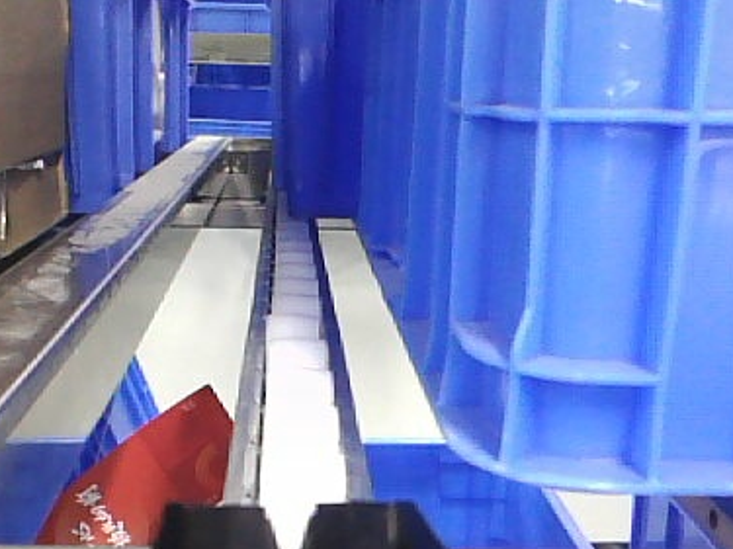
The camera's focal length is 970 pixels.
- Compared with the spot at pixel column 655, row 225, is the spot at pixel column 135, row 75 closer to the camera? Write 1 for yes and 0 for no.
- 0
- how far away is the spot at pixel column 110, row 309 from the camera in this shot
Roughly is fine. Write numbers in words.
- Thirty-five centimetres
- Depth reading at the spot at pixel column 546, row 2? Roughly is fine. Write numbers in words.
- Twenty-one centimetres
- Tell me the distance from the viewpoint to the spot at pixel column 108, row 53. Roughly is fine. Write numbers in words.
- Sixty-one centimetres
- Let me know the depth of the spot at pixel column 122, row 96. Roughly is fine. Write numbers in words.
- Sixty-three centimetres
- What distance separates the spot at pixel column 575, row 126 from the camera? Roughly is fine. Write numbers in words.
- Twenty-one centimetres
